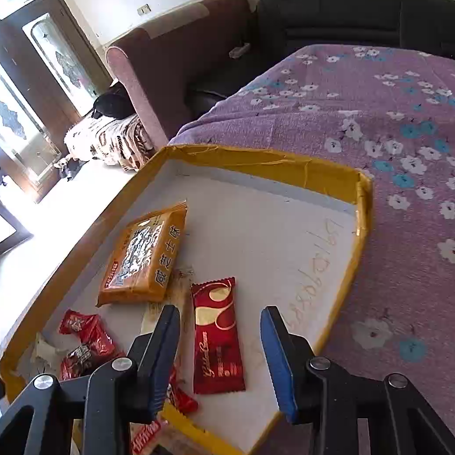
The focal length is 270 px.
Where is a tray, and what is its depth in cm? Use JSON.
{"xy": [277, 221], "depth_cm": 22.5}
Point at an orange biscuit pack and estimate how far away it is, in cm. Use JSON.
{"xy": [139, 271], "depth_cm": 20.9}
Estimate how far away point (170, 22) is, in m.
0.970
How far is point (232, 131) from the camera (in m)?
0.321
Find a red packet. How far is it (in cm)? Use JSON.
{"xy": [219, 372], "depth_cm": 16.4}
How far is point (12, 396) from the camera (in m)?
0.173
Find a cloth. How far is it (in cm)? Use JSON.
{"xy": [440, 301], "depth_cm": 13.8}
